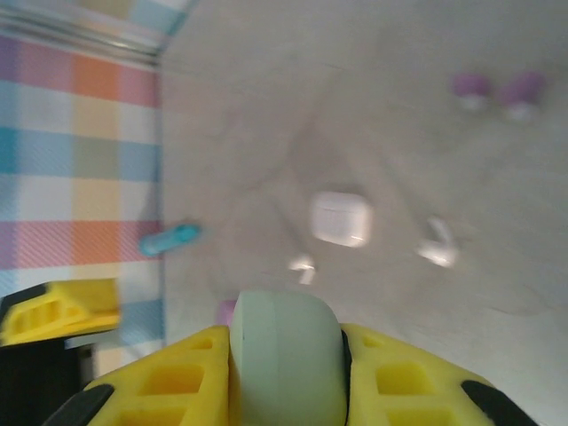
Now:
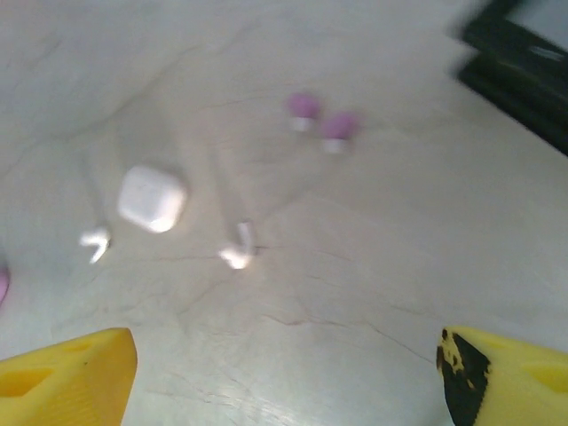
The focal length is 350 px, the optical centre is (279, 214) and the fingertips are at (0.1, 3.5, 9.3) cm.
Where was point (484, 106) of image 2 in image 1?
out of view
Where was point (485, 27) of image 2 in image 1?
out of view
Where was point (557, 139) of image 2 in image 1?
out of view
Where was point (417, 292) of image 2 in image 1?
out of view
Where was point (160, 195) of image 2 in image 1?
[346, 214]
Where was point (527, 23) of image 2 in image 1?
out of view
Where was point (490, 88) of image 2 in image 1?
out of view
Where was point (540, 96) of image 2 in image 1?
out of view
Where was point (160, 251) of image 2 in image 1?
[360, 264]
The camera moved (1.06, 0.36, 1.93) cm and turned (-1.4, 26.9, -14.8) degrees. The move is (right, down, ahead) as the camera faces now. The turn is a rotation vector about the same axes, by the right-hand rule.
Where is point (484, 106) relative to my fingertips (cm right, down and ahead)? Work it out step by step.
Same point in image 1: out of view, so can't triangulate
Depth by eye ~ 19.4 cm
Right of the camera = (x - centre x) * depth / focal length = (484 - 279) * 19.4 / 350 = 11.4 cm
Down from the camera = (y - centre y) * depth / focal length = (106 - 214) * 19.4 / 350 = -6.0 cm
Offset = (right, down, depth) - fingertips = (11.4, -6.0, 19.4) - (0.1, 3.5, 9.3) = (11.3, -9.5, 10.1) cm
Between the fingers? no
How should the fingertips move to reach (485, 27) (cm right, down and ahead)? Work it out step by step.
Same point in image 1: out of view, so can't triangulate
Depth by eye ~ 16.0 cm
Right of the camera ~ 9.5 cm
Down from the camera ~ -8.7 cm
Offset = (right, down, depth) - fingertips = (9.5, -8.7, 16.0) - (0.1, 3.5, 9.3) = (9.4, -12.2, 6.7) cm
Between the fingers? no
